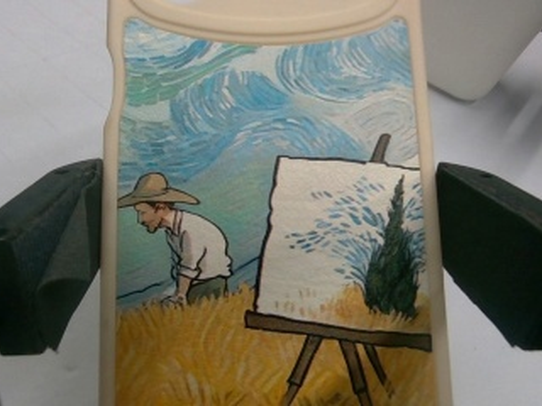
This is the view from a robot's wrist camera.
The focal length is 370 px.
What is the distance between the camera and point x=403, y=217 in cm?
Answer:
8.3 centimetres
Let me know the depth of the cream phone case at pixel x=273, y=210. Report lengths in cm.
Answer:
7.9 centimetres
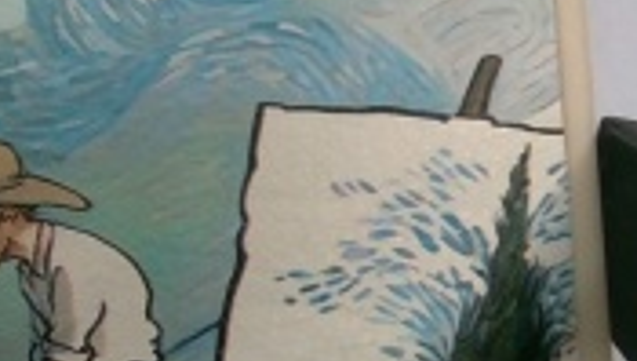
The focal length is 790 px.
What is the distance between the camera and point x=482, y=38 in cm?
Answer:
8.8 centimetres
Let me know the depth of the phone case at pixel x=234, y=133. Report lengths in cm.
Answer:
8.1 centimetres
